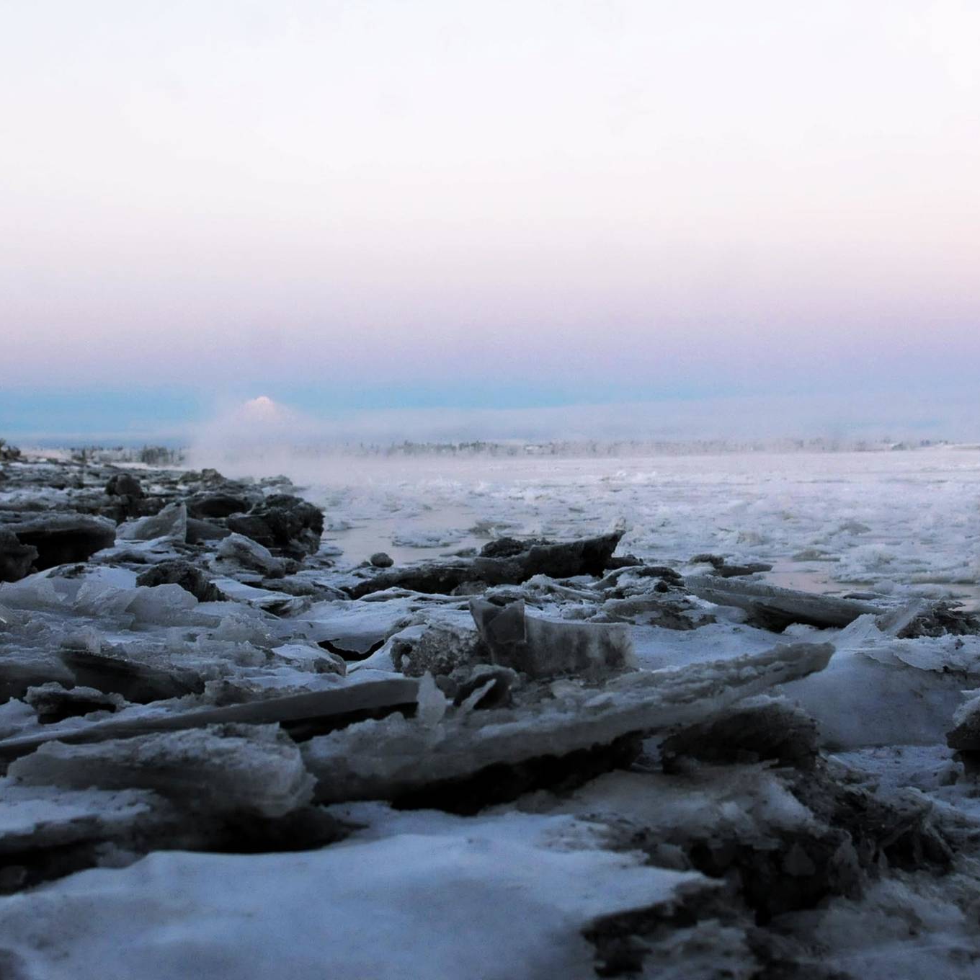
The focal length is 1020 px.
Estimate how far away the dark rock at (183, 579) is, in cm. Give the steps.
Opposite edges: (137, 575), (226, 598)
True span ≈ 39.6 cm
Span in the image = √((226 - 137)² + (598 - 575)²) = 92 px
Depth = focal length × true span / span in the image = 1020 × 39.6 / 92 = 439.0 cm
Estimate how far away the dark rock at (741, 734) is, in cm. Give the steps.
Opposite edges: (661, 744), (819, 744)
True span ≈ 26.4 cm
Span in the image = 819 - 661 = 158 px
Depth = focal length × true span / span in the image = 1020 × 26.4 / 158 = 170.4 cm
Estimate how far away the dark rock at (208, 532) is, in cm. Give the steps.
Opposite edges: (185, 532), (230, 532)
True span ≈ 35.0 cm
Span in the image = 230 - 185 = 45 px
Depth = focal length × true span / span in the image = 1020 × 35.0 / 45 = 793.3 cm
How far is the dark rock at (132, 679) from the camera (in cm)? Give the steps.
Opposite edges: (61, 660), (203, 689)
True span ≈ 32.2 cm
Span in the image = √((203 - 61)² + (689 - 660)²) = 145 px
Depth = focal length × true span / span in the image = 1020 × 32.2 / 145 = 226.5 cm
